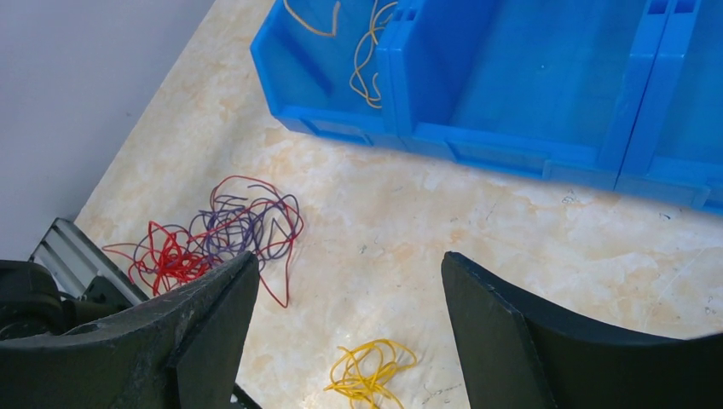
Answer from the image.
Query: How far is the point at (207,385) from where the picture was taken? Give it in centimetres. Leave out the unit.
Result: 9.7
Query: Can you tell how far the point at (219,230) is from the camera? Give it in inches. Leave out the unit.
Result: 16.8
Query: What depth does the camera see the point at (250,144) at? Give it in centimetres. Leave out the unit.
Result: 46.5
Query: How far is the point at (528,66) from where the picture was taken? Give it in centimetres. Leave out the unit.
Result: 32.7
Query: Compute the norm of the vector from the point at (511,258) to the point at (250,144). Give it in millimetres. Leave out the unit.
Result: 337
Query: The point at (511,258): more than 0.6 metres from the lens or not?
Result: no
